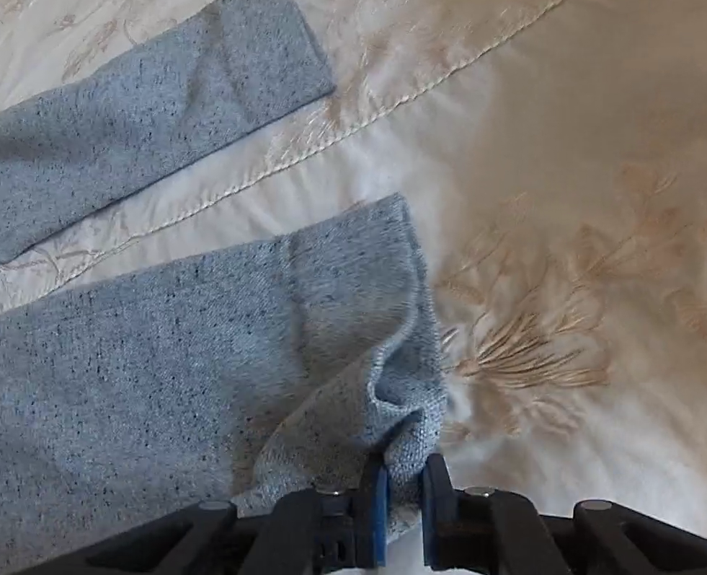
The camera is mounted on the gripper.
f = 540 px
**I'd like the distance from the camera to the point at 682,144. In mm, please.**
165 millimeters.

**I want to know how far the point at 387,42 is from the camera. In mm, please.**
229 millimeters.

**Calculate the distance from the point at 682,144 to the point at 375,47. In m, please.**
0.139 meters.

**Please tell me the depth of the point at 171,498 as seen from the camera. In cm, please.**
17.1 centimeters.

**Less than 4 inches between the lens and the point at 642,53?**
No.

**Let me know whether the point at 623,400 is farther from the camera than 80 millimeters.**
Yes.

